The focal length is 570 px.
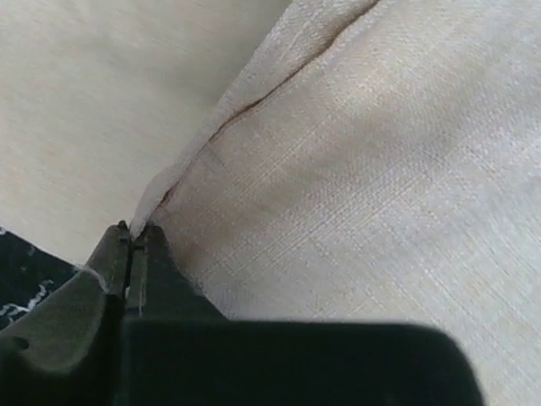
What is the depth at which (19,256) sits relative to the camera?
0.877ft

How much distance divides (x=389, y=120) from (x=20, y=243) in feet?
0.592

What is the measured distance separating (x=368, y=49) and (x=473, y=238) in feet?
0.245

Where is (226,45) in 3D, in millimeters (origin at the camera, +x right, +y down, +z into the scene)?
(-16, -57, 204)

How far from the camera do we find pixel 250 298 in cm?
21.8

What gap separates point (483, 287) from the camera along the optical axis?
21.8cm

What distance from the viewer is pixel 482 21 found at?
181 millimetres

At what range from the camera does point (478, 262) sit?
214mm

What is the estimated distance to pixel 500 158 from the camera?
0.195m

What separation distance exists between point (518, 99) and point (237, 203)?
0.094 metres

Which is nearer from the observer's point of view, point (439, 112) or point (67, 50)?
point (439, 112)

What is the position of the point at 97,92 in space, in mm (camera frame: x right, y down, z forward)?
(-70, -45, 220)

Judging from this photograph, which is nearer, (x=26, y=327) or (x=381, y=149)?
(x=26, y=327)

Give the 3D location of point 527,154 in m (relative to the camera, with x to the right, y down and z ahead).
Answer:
(0.078, -0.016, 0.194)

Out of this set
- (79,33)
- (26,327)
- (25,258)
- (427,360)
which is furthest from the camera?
(25,258)

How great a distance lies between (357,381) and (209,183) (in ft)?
0.585

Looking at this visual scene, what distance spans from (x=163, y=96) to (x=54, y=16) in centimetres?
5.4

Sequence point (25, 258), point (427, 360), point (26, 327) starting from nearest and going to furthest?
1. point (427, 360)
2. point (26, 327)
3. point (25, 258)

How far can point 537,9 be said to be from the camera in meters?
0.177

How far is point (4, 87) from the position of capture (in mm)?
226

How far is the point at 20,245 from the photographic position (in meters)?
0.264

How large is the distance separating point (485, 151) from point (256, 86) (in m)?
0.075
